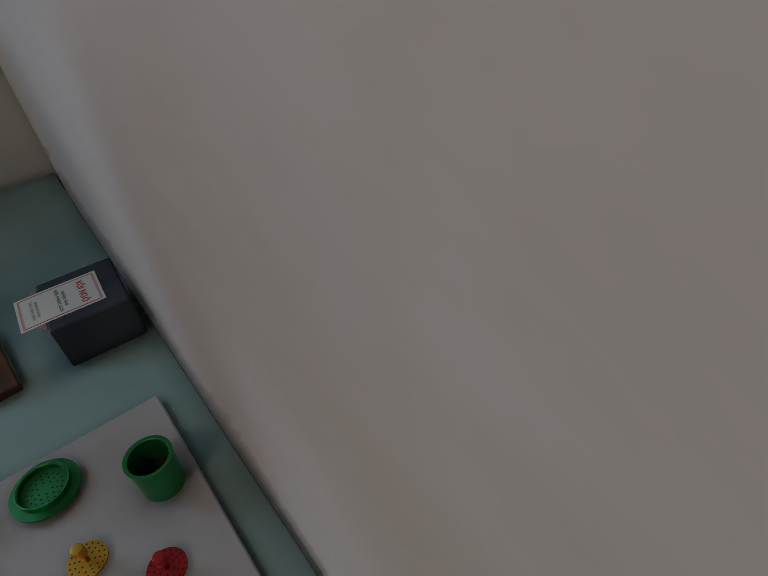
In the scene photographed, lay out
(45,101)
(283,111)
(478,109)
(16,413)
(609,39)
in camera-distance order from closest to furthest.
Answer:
(609,39) < (478,109) < (283,111) < (45,101) < (16,413)

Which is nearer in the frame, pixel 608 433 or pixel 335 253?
pixel 608 433

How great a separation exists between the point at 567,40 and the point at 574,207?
21mm

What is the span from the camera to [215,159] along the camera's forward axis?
0.195 m

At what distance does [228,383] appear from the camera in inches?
18.63

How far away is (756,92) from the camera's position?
0.162 ft

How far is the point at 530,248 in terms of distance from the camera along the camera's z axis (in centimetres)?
8.3

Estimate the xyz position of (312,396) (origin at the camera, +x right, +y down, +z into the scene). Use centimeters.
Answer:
(-3.1, 4.8, 24.4)

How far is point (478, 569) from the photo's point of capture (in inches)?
6.75

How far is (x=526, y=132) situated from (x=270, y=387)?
270mm

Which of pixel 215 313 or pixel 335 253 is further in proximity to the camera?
pixel 215 313

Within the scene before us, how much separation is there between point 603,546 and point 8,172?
140.6cm

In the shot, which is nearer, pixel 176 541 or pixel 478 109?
pixel 478 109

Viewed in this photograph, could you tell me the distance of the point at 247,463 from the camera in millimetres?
709

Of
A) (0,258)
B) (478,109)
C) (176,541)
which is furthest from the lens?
(0,258)

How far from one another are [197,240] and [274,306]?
0.091 metres

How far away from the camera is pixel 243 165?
0.569 ft

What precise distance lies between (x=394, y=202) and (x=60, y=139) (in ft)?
2.488

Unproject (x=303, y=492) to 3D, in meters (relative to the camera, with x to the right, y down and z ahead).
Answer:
(-0.060, 0.152, 0.411)

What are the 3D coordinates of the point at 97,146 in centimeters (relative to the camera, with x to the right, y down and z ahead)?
(-23.0, -11.3, 44.4)

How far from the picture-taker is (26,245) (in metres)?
1.031

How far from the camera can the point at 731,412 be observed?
0.222 ft

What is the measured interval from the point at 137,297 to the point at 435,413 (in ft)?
3.072
